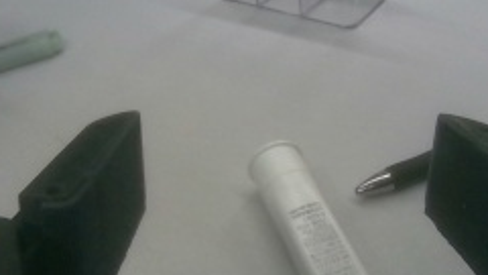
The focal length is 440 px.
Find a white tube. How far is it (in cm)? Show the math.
Pixel: (324, 253)
Endpoints: (294, 264), (347, 237)
Apparent size = √((347 − 294)² + (264 − 237)²) = 59 px
Physical size ≈ 2.2 cm
Depth = focal length × physical size ÷ apparent size = 440 × 2.2 ÷ 59 = 16.4 cm
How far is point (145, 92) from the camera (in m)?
0.29
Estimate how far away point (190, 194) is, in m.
0.22
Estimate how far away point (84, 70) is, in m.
0.32
